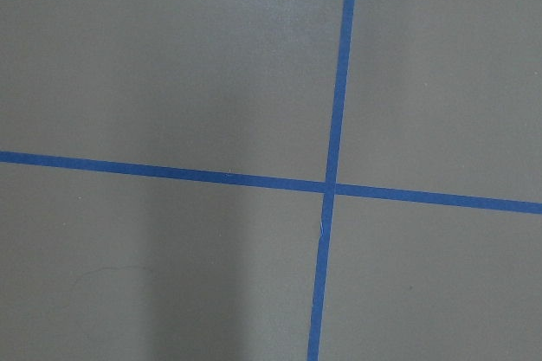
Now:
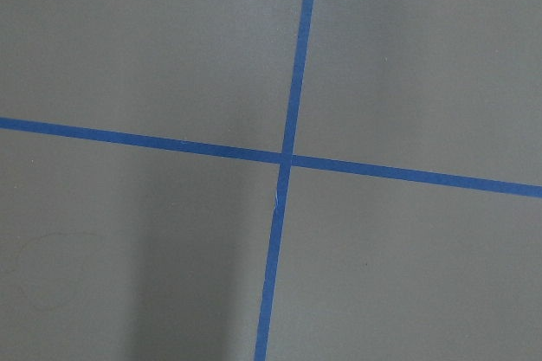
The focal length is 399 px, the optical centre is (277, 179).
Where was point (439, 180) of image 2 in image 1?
[478, 204]
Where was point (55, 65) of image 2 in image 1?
[97, 102]
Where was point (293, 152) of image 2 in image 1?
[337, 181]
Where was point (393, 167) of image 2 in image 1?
[434, 192]
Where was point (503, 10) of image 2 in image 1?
[539, 34]
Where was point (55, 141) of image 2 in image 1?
[102, 178]
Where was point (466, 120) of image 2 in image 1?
[504, 144]
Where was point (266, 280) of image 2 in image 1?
[314, 305]
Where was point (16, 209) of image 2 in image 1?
[67, 246]
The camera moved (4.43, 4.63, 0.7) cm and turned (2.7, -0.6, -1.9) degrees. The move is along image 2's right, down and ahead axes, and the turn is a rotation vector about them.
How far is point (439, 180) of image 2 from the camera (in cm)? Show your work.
In image 1: (478, 204)
Lens distortion: small
With the camera's turn undone = (478, 204) rotated by (-2.7, 0.6, 1.9) degrees = (483, 230)
Shift in y = 230 − 180 = 50 px
Pixels from centre = 230 − 179 = 51 px
Depth = (focal length × move down − pixels from centre × move ahead) ÷ shift = (399 × 4.63 − 51 × 0.7) ÷ 50 = (1847.37 − 35.7) ÷ 50 = 1811.67 ÷ 50 = 36.2 cm
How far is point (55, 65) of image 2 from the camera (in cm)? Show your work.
In image 1: (97, 102)
Lens distortion: small
With the camera's turn undone = (97, 102) rotated by (-2.7, 0.6, 1.9) degrees = (106, 116)
Shift in x = 106 − 55 = 51 px
Pixels from centre = 106 − 277 = -171 px
Depth = (focal length × move right − pixels from centre × move ahead) ÷ shift = (399 × 4.43 − (-171) × 0.7) ÷ 51 = (1767.57 − (-119.7)) ÷ 51 = 1887.27 ÷ 51 = 37.0 cm
